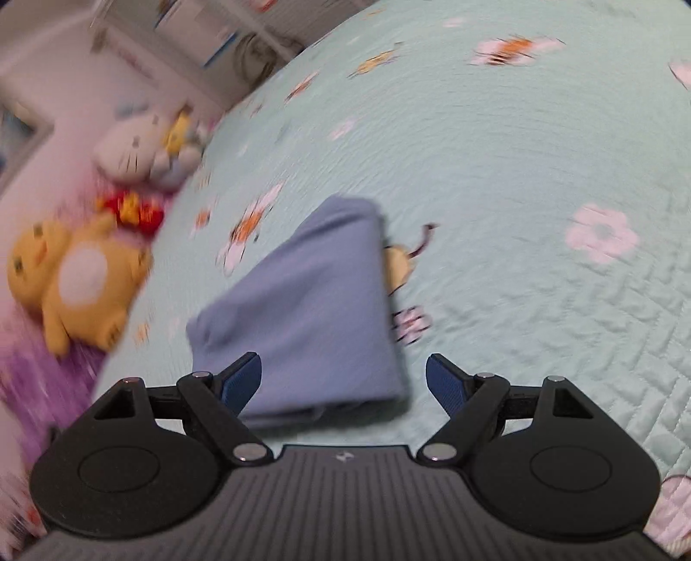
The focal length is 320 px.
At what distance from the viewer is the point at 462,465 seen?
0.057 m

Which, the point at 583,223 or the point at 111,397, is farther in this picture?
the point at 583,223

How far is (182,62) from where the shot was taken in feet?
6.082

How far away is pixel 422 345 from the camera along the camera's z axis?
0.711 ft

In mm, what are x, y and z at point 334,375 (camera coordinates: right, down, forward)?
(-8, 61, 204)

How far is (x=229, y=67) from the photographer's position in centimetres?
209.2

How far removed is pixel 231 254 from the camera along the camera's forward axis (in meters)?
0.462

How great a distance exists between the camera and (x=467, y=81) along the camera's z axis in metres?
0.324

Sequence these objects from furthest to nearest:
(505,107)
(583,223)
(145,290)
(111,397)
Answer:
(145,290) → (505,107) → (583,223) → (111,397)

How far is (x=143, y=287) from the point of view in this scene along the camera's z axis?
2.370ft

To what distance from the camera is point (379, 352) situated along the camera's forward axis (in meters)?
0.204

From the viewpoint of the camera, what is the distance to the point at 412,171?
0.307 metres

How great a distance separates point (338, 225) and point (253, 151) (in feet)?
1.545

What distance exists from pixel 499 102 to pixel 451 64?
0.148 metres

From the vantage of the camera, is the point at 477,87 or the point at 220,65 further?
the point at 220,65

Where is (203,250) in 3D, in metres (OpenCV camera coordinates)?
(-0.263, -0.057, 0.549)

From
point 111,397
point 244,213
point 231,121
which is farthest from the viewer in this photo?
point 231,121

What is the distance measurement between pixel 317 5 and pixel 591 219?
2491mm

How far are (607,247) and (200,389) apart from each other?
0.767 ft

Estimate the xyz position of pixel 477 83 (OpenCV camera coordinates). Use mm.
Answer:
(157, -239, 311)

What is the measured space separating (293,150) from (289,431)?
1.427ft

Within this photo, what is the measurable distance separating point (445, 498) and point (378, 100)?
0.488 meters

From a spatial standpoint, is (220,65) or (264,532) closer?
(264,532)
